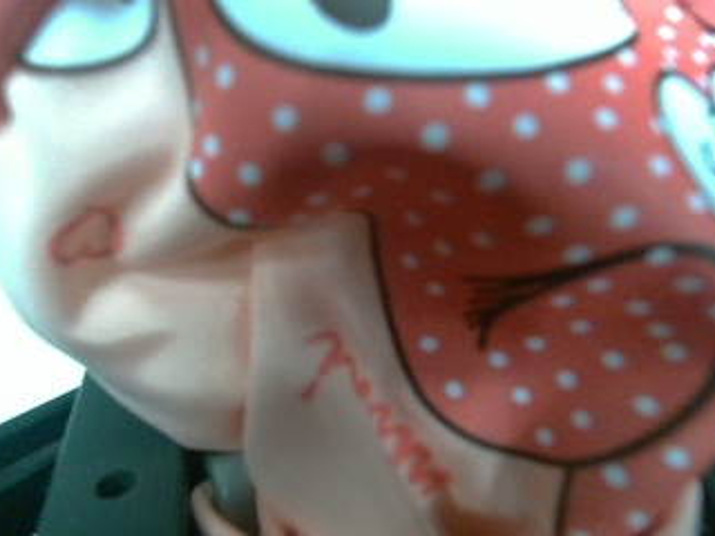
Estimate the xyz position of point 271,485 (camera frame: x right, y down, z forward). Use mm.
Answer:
(-11, 28, 63)

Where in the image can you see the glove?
(432, 257)

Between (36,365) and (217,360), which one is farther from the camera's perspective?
(36,365)

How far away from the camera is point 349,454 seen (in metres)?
0.061

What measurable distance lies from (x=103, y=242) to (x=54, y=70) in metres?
0.019

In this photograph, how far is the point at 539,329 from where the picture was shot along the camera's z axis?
5.6cm

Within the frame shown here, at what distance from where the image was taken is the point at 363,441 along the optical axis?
6.1 centimetres

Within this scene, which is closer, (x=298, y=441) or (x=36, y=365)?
(x=298, y=441)

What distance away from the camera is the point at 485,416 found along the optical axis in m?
0.059

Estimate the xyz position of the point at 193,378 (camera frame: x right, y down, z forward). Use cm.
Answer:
(-2.0, 1.4, 5.9)

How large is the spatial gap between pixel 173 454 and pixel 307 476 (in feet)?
0.060

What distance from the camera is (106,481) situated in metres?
0.061

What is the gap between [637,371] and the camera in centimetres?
5.4

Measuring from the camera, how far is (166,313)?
5.7 cm

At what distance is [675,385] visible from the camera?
0.053 metres

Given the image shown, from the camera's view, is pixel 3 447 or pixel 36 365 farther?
pixel 36 365

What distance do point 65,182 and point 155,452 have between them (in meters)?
0.036
